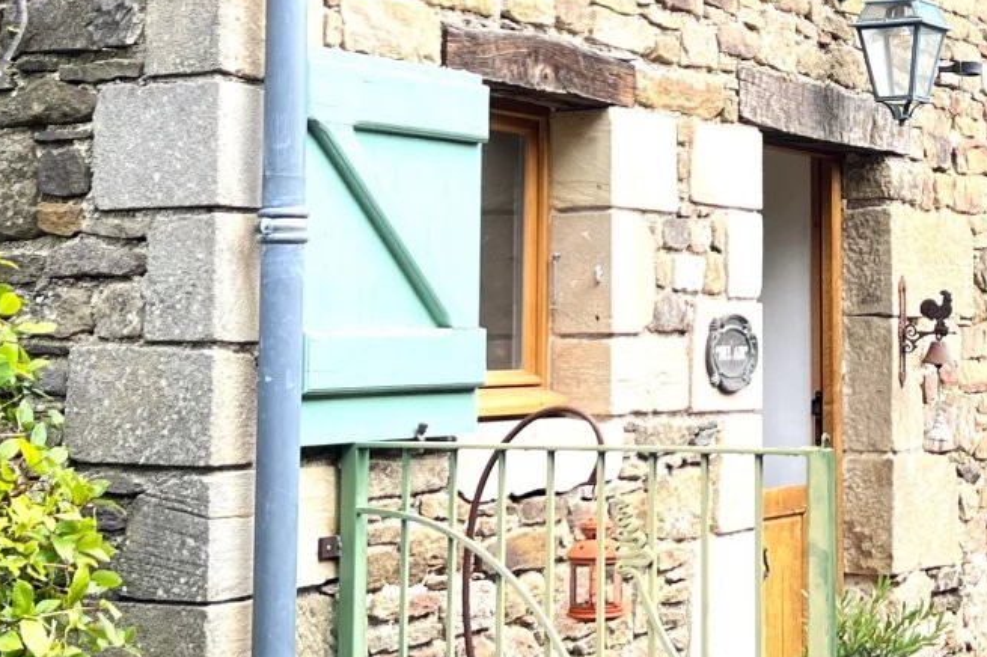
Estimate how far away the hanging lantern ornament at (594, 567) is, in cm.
539.1
